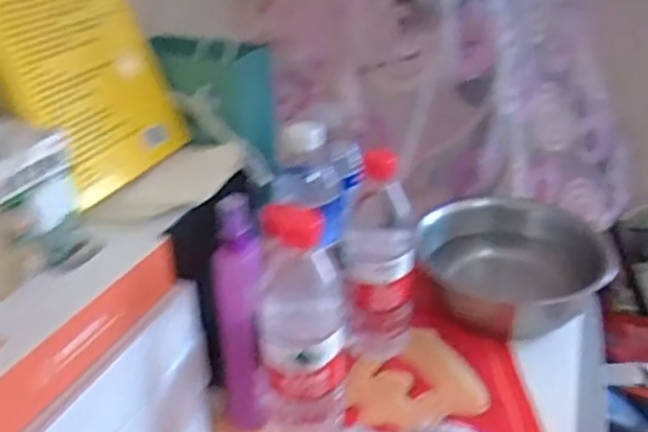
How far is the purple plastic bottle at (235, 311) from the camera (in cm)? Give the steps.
Opposite edges: (236, 193), (238, 429)
Physical span ≈ 19.0 cm
Span in pixels = √((238 − 236)² + (429 − 193)²) = 236 px
Focal length ≈ 650 px
Depth = focal length × physical span / span in pixels = 650 × 19.0 / 236 = 52.3 cm
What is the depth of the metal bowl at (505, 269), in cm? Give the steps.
Opposite edges: (418, 265), (618, 265)
Physical span ≈ 21.8 cm
Span in pixels = 618 − 418 = 200 px
Depth = focal length × physical span / span in pixels = 650 × 21.8 / 200 = 70.8 cm
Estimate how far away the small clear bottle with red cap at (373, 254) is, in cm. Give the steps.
Opposite edges: (377, 148), (377, 361)
Physical span ≈ 20.1 cm
Span in pixels = 361 − 148 = 213 px
Depth = focal length × physical span / span in pixels = 650 × 20.1 / 213 = 61.3 cm
